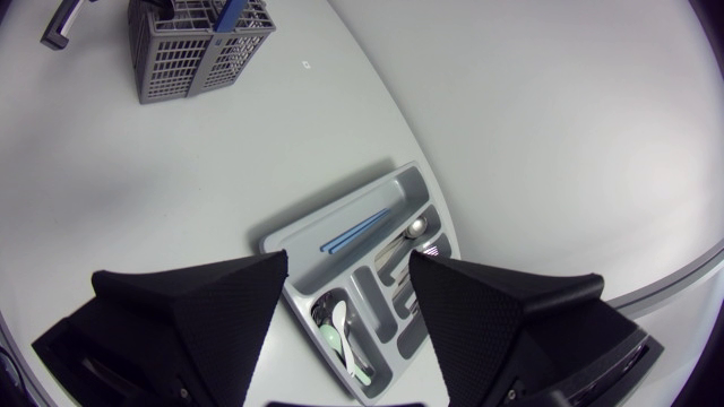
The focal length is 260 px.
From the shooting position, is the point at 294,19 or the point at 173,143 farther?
the point at 294,19

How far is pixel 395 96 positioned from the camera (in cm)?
67.6

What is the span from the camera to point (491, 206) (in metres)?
0.650

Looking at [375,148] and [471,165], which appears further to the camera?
[471,165]

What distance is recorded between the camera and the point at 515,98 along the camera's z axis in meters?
0.500

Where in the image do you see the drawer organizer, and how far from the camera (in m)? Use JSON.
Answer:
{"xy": [272, 240], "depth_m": 0.266}

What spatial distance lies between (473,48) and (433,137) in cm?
26.8

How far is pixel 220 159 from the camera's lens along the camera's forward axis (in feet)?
0.928

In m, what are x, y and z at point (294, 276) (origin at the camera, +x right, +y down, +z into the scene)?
(-0.071, 0.108, 0.305)

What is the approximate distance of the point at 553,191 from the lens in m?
0.525

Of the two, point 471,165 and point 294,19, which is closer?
point 294,19

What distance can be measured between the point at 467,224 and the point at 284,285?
0.621 m

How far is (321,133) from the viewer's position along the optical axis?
0.424 meters

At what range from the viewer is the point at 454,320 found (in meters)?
0.069

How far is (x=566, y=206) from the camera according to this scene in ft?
1.685

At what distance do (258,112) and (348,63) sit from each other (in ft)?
1.053

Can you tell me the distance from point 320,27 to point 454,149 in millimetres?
469

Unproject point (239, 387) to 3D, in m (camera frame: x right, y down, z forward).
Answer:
(-0.039, 0.069, 0.064)
